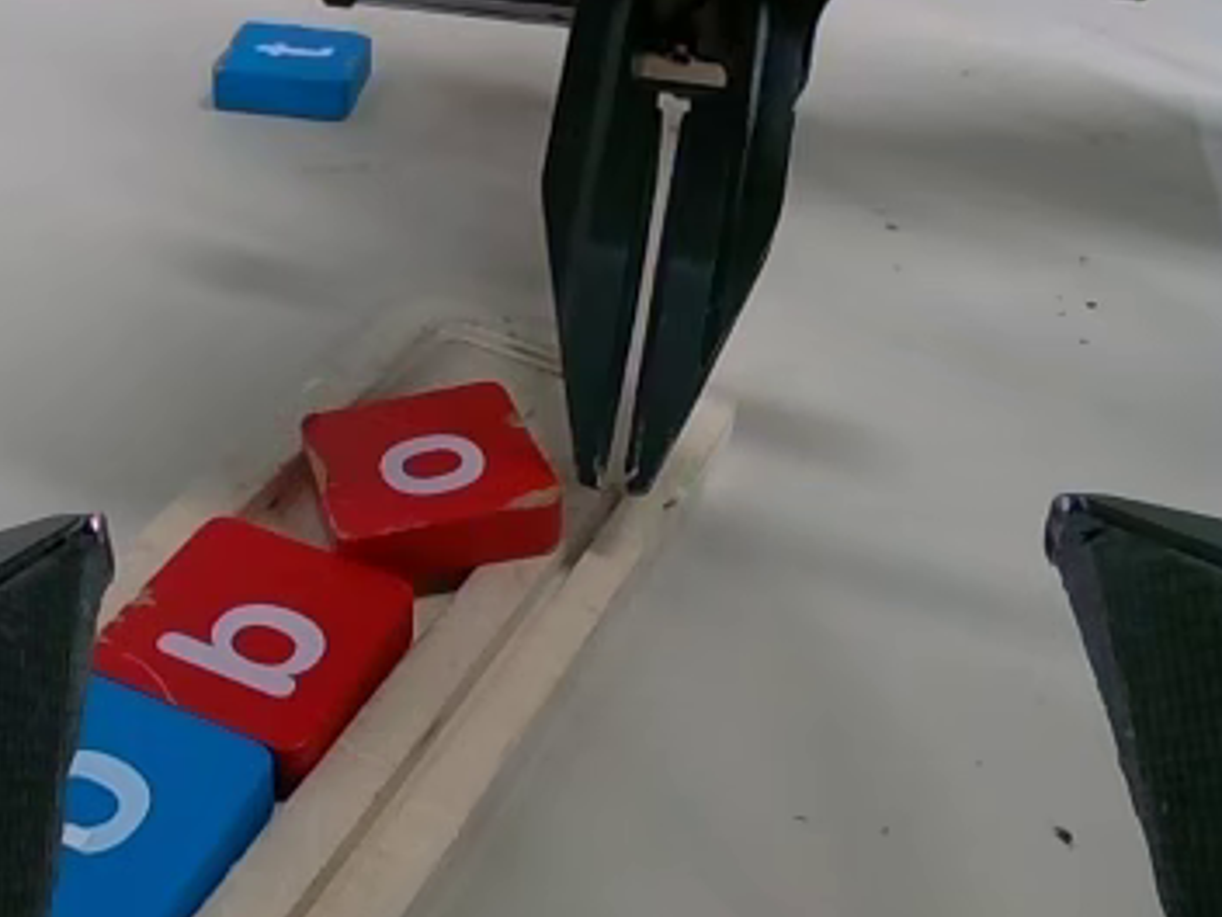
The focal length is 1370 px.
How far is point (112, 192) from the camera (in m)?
0.269
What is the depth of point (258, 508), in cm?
19.6
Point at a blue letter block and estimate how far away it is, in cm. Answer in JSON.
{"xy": [289, 67], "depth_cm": 29.6}
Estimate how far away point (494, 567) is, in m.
0.188
